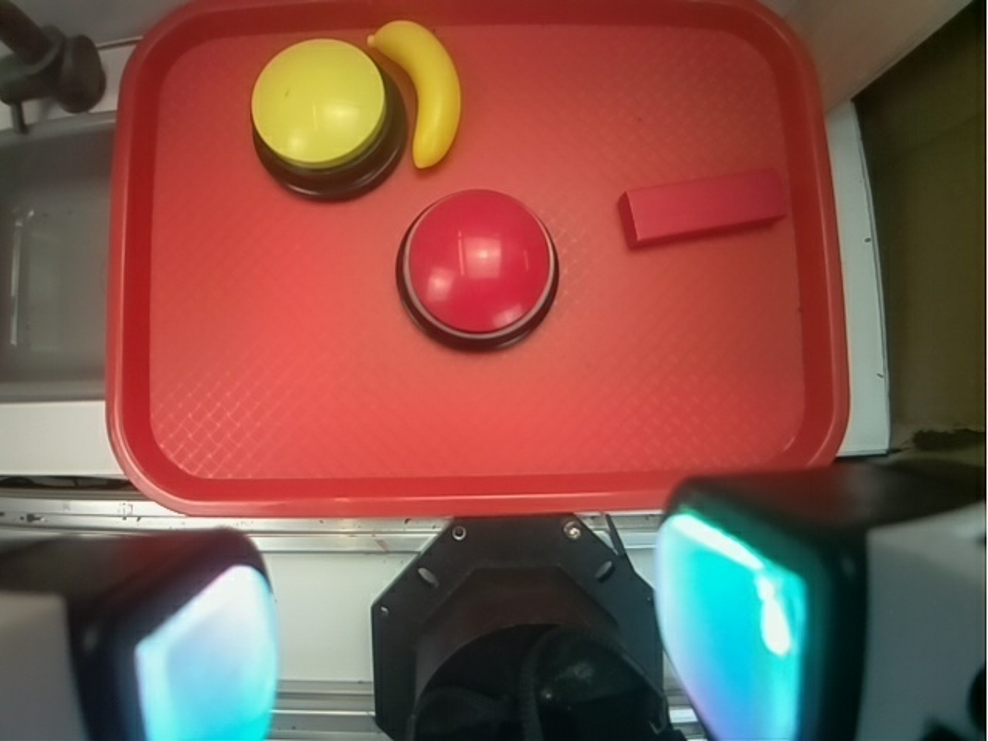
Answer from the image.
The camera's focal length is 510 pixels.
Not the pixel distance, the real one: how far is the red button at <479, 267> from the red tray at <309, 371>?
11.6 cm
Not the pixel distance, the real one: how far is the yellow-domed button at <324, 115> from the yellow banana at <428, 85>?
6.2 cm
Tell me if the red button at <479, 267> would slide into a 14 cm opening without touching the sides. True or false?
true
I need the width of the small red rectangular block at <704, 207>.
3.2 cm
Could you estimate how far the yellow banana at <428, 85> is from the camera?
28.4 cm
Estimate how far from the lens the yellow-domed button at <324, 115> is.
26.7 cm
